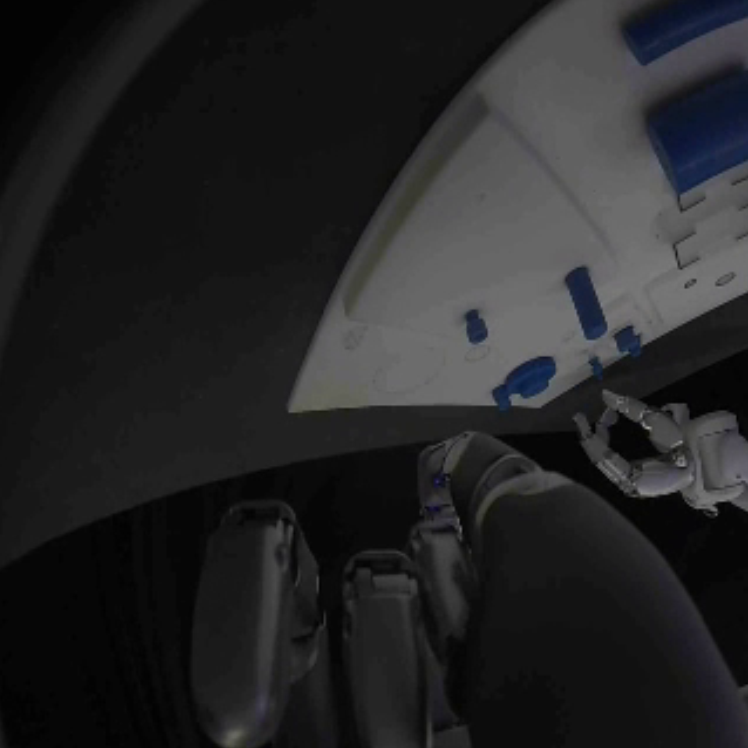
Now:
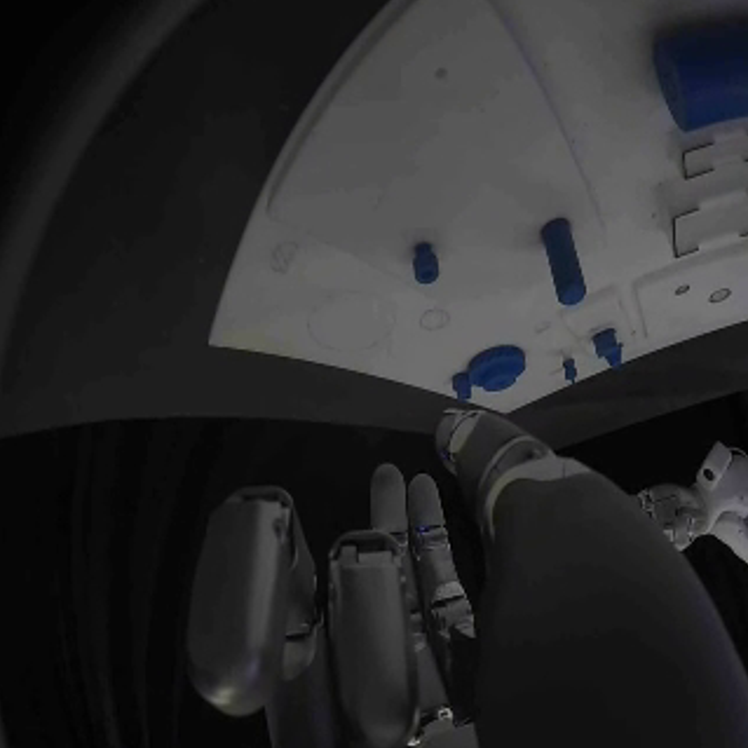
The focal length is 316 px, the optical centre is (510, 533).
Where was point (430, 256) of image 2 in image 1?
[479, 321]
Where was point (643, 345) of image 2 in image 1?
[660, 329]
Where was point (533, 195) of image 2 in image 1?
[556, 258]
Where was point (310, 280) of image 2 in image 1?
[375, 350]
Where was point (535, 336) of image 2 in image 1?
[563, 344]
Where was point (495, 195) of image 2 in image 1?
[526, 266]
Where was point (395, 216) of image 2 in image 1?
[448, 299]
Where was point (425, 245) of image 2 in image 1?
[473, 312]
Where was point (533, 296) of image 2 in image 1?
[559, 318]
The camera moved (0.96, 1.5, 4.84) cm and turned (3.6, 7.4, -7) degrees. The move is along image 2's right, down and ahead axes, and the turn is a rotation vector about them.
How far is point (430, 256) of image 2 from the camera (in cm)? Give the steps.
Match in image 1: (479, 321)
Lens distortion: too large to triangulate
Depth by eye ~ 13.3 cm
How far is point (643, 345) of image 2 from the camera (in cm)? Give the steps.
Match in image 1: (660, 329)
Lens distortion: too large to triangulate
Depth by eye ~ 33.2 cm
